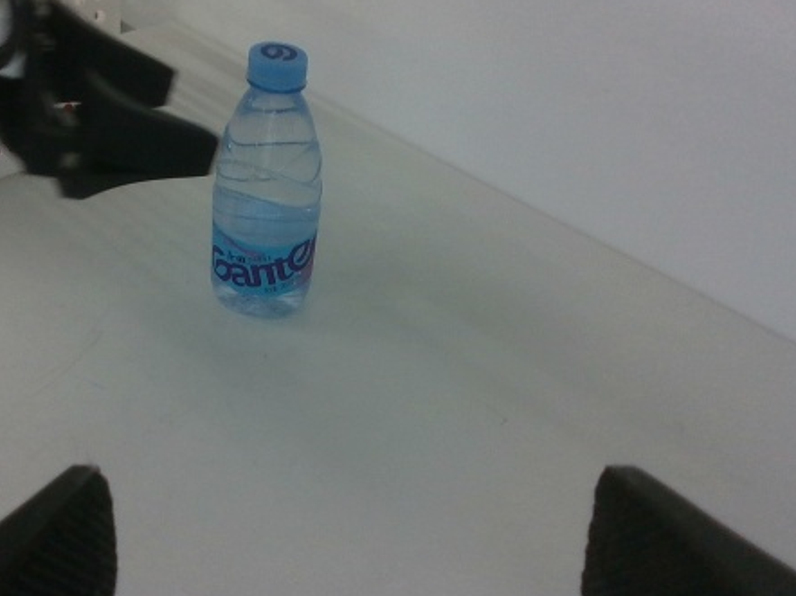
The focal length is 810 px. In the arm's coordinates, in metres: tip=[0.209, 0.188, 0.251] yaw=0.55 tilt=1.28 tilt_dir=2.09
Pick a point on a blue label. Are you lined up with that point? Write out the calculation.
Blue label: at (263, 272)
Where the gripper would land if lowered vertically: below the picture
Gap right in the picture ≈ -0.017 m
Gap up in the picture ≈ 0.327 m
Picture right, in the arm's axes = (cos(yaw), sin(yaw)) = (cos(0.55), sin(0.55)) = (0.853, 0.523)
Picture up, in the arm's axes = (-sin(yaw), cos(yaw)) = (-0.523, 0.853)
Move = gap right × picture right + gap up × picture up = -0.017 × (0.853, 0.523) + 0.327 × (-0.523, 0.853) = (-0.186, 0.270) m
New position = tip + move = (0.209, 0.188) + (-0.186, 0.270) = (0.023, 0.458) m
Length of the move = √((-0.186)² + 0.270²) = 0.328 m
Lined up (within 0.02 m)? 0.328 ≥ 0.02, so no
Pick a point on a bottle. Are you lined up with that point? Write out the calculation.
Bottle: at (267, 182)
Where the gripper would land if lowered vertically: below the picture
Gap right in the picture ≈ -0.020 m
Gap up in the picture ≈ 0.328 m
Picture right, in the arm's axes = (cos(yaw), sin(yaw)) = (cos(0.55), sin(0.55)) = (0.853, 0.523)
Picture up, in the arm's axes = (-sin(yaw), cos(yaw)) = (-0.523, 0.853)
Move = gap right × picture right + gap up × picture up = -0.020 × (0.853, 0.523) + 0.328 × (-0.523, 0.853) = (-0.189, 0.269) m
New position = tip + move = (0.209, 0.188) + (-0.189, 0.269) = (0.020, 0.457) m
Length of the move = √((-0.189)² + 0.269²) = 0.329 m
Lined up (within 0.02 m)? 0.329 ≥ 0.02, so no
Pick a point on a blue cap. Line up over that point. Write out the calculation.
Blue cap: at (280, 62)
Where the gripper would land if lowered vertically: below the picture
Gap right in the picture ≈ -0.019 m
Gap up in the picture ≈ 0.327 m
Picture right, in the arm's axes = (cos(yaw), sin(yaw)) = (cos(0.55), sin(0.55)) = (0.853, 0.523)
Picture up, in the arm's axes = (-sin(yaw), cos(yaw)) = (-0.523, 0.853)
Move = gap right × picture right + gap up × picture up = -0.019 × (0.853, 0.523) + 0.327 × (-0.523, 0.853) = (-0.187, 0.269) m
New position = tip + move = (0.209, 0.188) + (-0.187, 0.269) = (0.022, 0.457) m
Length of the move = √((-0.187)² + 0.269²) = 0.328 m
Lined up before moving (within 0.02 m)? 0.328 ≥ 0.02, so no
